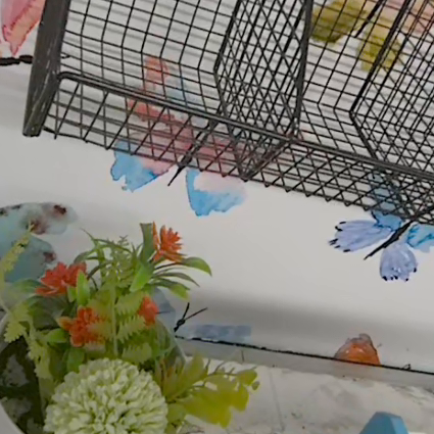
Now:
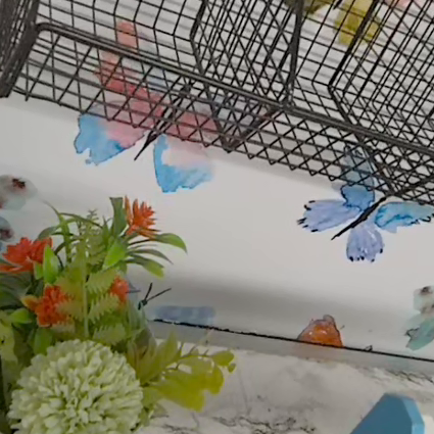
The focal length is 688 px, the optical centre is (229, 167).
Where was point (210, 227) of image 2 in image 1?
[245, 248]
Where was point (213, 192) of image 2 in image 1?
[246, 215]
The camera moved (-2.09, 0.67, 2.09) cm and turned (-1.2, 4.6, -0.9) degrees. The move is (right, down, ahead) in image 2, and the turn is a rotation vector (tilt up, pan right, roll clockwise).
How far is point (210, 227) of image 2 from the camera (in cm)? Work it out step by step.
Same point in image 1: (245, 248)
Lens distortion: small, but non-square pixels can throw off triangulation
Depth by eye ≈ 59.1 cm
